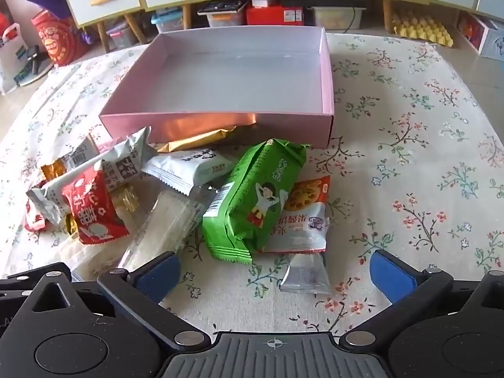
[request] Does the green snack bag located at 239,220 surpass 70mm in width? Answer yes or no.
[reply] no
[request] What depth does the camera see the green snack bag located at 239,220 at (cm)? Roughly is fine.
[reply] 20cm
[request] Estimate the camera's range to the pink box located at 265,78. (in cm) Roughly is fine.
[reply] 37cm
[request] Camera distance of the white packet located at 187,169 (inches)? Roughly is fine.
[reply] 9in
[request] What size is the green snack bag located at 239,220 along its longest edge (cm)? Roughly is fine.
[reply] 11cm
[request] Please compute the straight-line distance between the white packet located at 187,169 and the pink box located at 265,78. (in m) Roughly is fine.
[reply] 0.20m
